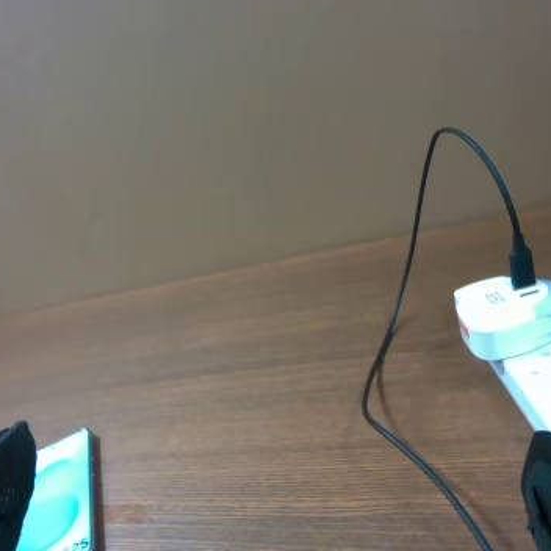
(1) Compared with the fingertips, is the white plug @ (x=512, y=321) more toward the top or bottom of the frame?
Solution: top
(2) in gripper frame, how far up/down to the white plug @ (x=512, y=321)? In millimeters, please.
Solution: down: 93
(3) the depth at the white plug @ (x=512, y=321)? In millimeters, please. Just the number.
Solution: 320
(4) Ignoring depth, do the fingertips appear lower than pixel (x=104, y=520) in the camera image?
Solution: no
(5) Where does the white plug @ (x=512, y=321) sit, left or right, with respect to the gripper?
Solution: right
